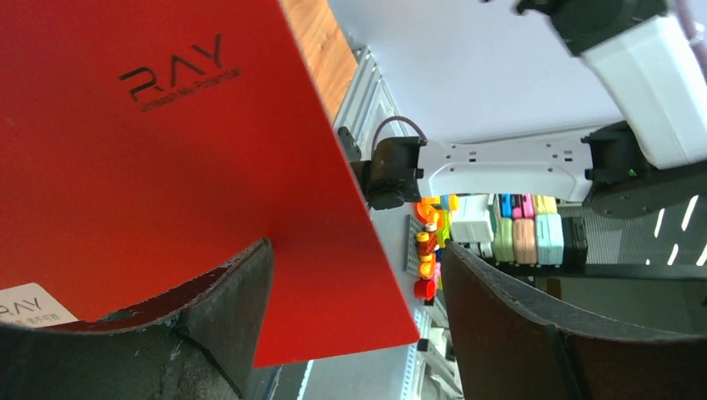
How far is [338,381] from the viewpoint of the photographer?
20.81 inches

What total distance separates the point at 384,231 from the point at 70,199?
1.946 feet

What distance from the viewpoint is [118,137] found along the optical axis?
130 mm

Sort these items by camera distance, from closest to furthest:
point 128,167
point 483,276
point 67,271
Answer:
point 483,276, point 128,167, point 67,271

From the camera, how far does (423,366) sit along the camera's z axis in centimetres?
84.0

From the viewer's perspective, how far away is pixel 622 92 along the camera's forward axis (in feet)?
0.93

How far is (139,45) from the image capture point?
0.371 ft

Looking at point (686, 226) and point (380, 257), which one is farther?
point (686, 226)

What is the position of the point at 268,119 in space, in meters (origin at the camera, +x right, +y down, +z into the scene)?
(-0.032, -0.030, 0.127)

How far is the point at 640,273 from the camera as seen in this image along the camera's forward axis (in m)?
3.28

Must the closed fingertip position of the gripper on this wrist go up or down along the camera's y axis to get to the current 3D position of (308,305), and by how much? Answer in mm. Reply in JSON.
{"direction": "down", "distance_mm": 32}

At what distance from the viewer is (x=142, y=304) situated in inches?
3.23

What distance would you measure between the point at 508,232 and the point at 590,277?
839mm

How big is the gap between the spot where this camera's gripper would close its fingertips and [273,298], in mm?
54

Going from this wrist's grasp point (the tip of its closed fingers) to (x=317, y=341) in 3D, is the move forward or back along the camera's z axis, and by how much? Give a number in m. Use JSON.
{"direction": "forward", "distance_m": 0.041}

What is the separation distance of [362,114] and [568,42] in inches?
17.18

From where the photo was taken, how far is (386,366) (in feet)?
2.21

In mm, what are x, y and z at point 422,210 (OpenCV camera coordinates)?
(149, 17, 868)

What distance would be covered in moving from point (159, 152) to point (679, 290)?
4198mm

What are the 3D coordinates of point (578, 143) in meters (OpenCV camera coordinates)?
(0.250, -0.069, 0.410)

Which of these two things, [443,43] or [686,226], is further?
[686,226]

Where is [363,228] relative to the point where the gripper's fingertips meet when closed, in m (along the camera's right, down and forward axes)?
(0.003, -0.007, 0.002)

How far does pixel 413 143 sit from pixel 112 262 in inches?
14.87

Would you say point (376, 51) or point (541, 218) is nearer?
point (376, 51)

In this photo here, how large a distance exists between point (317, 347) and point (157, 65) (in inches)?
5.92

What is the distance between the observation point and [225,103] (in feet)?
0.41

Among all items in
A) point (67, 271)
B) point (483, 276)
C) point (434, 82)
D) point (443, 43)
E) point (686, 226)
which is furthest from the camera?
point (686, 226)
